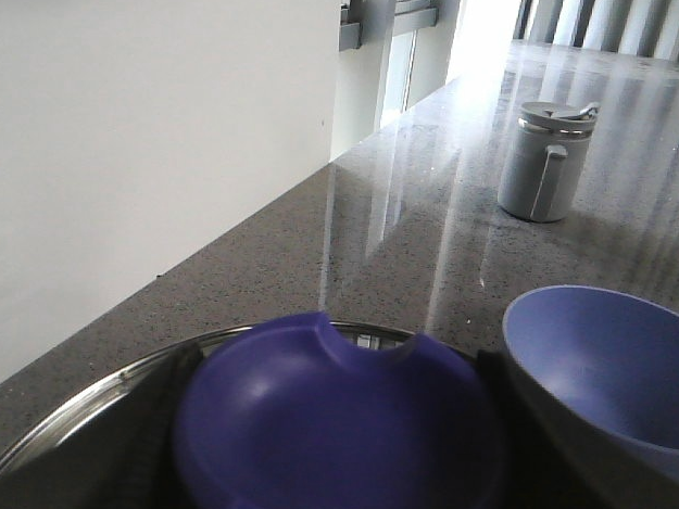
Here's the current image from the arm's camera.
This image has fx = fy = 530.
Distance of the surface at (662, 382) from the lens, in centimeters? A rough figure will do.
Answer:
Roughly 35 cm.
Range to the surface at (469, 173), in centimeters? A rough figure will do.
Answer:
About 74 cm.
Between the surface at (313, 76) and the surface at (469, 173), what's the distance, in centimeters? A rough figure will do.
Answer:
Estimated: 27 cm.
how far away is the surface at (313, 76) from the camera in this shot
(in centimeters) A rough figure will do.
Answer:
Estimated at 61 cm.
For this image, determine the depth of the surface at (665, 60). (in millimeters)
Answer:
Maybe 1847 mm.
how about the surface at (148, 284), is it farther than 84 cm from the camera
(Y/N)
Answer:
N
